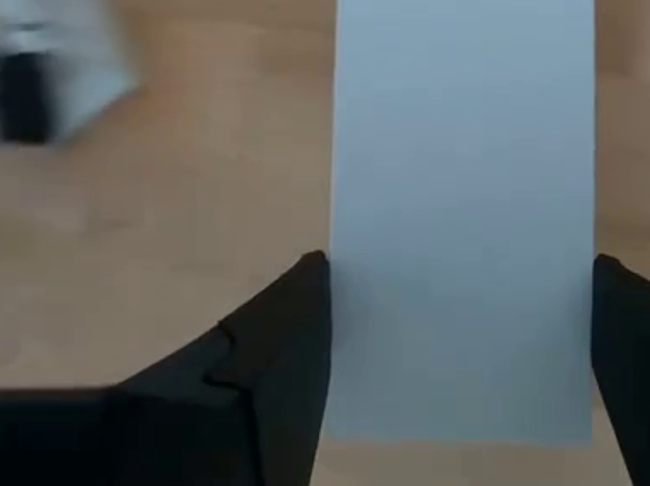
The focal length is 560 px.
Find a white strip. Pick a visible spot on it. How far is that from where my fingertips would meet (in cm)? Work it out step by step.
Where the fingertips would meet: pixel (455, 280), depth: about 10.9 cm
White strip: pixel (463, 133), depth: about 10.1 cm
Ahead = object depth - fingertip depth = 10.1 - 10.9 = -0.8 cm
Right of the fingertips: about 0.1 cm
Down from the fingertips: about -2.8 cm
Total distance = sqrt(ahead^2 + right^2 + down^2) = sqrt((-0.8)^2 + 0.1^2 + (-2.8)^2) = 2.9 cm
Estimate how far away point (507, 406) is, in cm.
10.0
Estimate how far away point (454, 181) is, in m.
0.100
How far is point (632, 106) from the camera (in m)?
0.148
